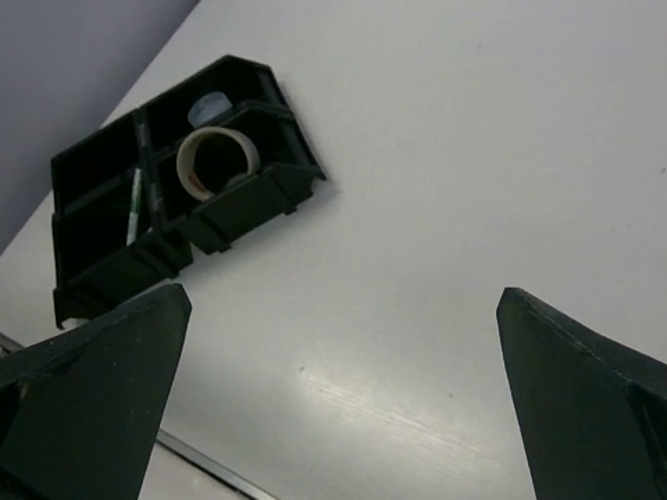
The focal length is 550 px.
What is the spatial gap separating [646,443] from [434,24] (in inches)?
28.33

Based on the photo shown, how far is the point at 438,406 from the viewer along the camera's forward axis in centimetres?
46.0

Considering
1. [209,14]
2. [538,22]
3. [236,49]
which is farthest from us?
[209,14]

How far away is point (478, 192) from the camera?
54.8 centimetres

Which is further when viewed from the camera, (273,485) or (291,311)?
(291,311)

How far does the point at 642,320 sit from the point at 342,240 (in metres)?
0.295

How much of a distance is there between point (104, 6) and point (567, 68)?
0.743m

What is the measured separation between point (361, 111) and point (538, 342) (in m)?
0.594

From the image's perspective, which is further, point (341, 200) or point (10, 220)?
point (10, 220)

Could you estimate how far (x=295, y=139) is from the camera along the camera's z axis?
0.639 meters

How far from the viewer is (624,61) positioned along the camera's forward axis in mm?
556

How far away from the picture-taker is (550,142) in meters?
0.543

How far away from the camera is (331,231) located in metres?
0.598

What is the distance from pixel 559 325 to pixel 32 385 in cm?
9.5

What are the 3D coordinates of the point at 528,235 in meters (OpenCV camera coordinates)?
(0.184, -0.014, 0.503)

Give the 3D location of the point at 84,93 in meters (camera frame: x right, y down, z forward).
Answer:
(-0.411, -0.258, 0.906)

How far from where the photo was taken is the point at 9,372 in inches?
3.49

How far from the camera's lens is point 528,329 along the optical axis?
0.396 feet

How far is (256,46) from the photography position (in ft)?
2.756

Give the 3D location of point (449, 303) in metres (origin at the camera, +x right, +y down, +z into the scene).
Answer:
(0.107, 0.049, 0.501)

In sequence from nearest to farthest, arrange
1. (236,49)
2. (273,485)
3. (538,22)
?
1. (273,485)
2. (538,22)
3. (236,49)

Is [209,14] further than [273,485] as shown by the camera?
Yes

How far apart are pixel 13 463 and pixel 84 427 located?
0.76 inches
